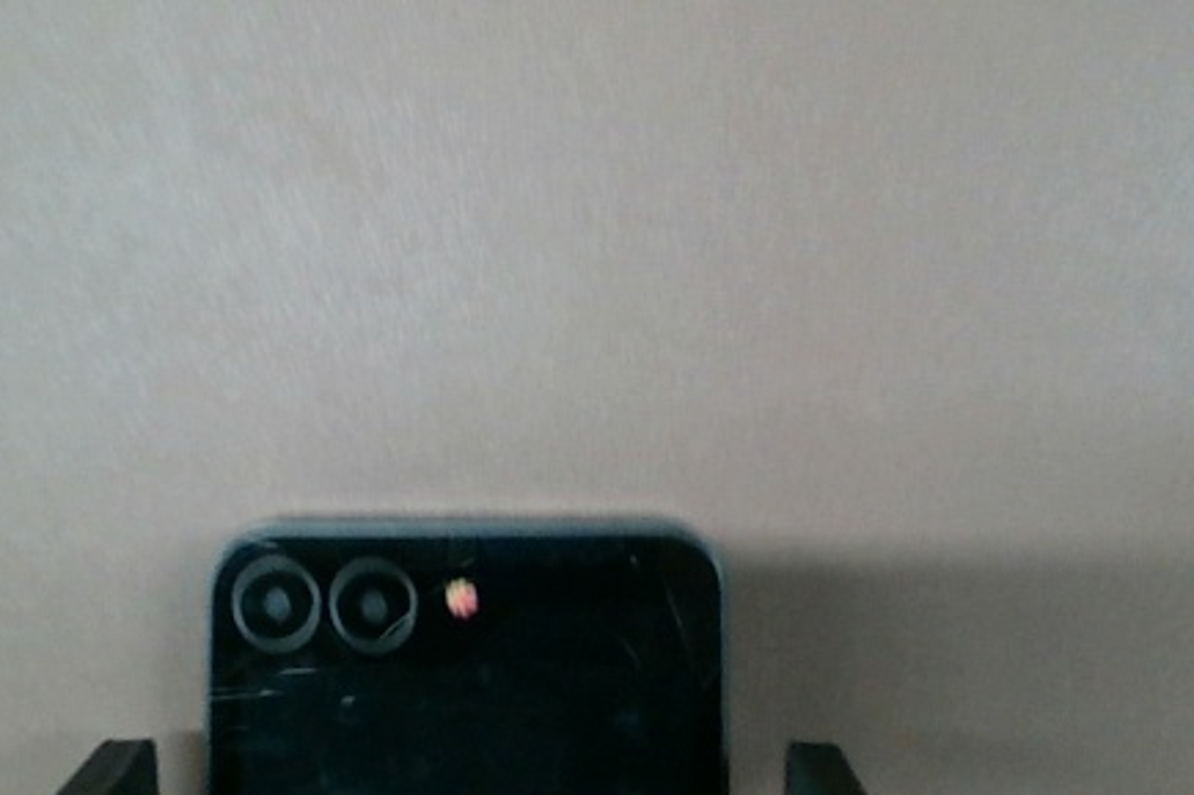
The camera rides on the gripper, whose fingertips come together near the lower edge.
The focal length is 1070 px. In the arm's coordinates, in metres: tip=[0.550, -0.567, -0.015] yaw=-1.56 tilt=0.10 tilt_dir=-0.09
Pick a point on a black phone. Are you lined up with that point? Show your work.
Black phone: pixel (466, 749)
Where the gripper would land: (472, 767)
Error right in the image: about 0.000 m
Error up in the image: about 0.008 m
Image right, in the arm's axes = (cos(yaw), sin(yaw)) = (cos(-1.56), sin(-1.56)) = (0.011, -1.000)
Image up, in the arm's axes = (-sin(yaw), cos(yaw)) = (1.000, 0.011)
Move = error right * image right + error up * image up = 0.000 * (0.011, -1.000) + 0.008 * (1.000, 0.011) = (0.008, 0.000) m
Target = tip + move = (0.550, -0.567) + (0.008, 0.000) = (0.558, -0.567) m
Length of the move = sqrt(0.008^2 + 0.000^2) = 0.008 m
Lined up (within 0.02 m)? 0.008 < 0.02, so yes
